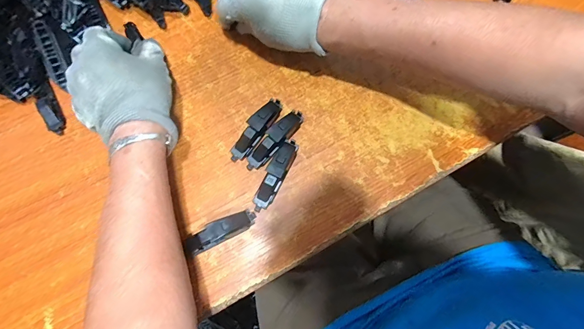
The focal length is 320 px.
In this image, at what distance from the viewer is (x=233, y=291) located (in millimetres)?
311

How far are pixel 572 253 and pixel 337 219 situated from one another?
0.380 meters

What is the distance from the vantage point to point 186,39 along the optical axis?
1.267ft

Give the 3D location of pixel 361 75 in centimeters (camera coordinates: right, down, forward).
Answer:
(8.2, -10.4, 37.5)

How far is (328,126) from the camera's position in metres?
0.358

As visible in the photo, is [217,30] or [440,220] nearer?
[217,30]

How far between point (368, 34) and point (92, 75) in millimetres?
254

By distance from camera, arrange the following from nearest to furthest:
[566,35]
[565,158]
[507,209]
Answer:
[566,35] < [565,158] < [507,209]

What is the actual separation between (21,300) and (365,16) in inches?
16.67

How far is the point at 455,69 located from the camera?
0.885 ft

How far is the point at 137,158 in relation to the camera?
26.5cm

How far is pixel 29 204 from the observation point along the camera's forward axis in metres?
0.333

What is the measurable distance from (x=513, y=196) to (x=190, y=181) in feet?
1.578

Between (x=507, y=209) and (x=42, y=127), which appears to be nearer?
(x=42, y=127)

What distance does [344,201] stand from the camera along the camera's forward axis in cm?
33.5

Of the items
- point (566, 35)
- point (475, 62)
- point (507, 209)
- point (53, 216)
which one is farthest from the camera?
point (507, 209)

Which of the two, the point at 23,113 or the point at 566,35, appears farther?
the point at 23,113

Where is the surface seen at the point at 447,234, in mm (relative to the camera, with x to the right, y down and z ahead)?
(220, 100, 453)

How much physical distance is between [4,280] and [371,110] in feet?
1.360

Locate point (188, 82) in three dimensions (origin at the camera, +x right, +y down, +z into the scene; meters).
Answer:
(-0.121, -0.095, 0.372)

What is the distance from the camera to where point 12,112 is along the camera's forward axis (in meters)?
0.357

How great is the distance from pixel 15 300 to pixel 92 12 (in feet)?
1.040

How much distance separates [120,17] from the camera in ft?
1.289
